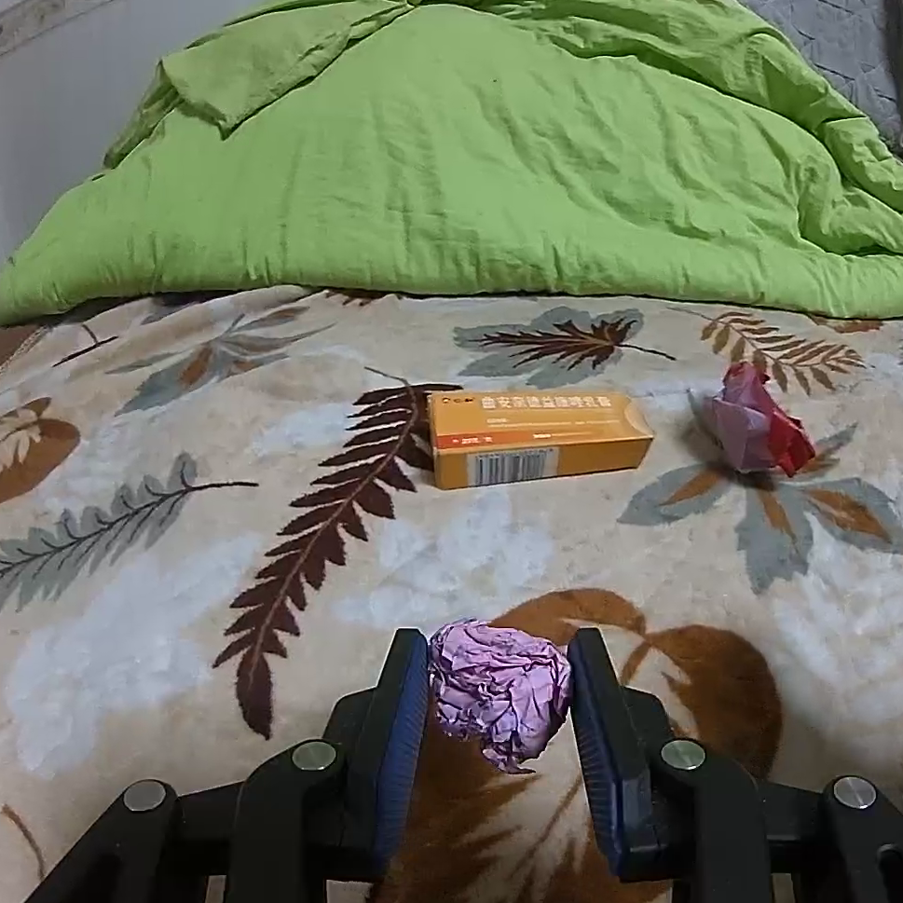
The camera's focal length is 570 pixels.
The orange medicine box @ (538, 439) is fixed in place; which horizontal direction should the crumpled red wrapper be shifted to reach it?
Left.
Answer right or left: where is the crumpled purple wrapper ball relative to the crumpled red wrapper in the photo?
Left.
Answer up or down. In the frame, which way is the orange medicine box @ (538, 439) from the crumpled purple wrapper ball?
Up.
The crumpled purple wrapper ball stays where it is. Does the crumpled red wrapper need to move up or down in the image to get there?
Down.
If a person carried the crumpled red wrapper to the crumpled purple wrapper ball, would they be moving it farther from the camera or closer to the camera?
Closer.
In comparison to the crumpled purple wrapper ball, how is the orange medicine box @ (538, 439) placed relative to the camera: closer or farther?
Farther.
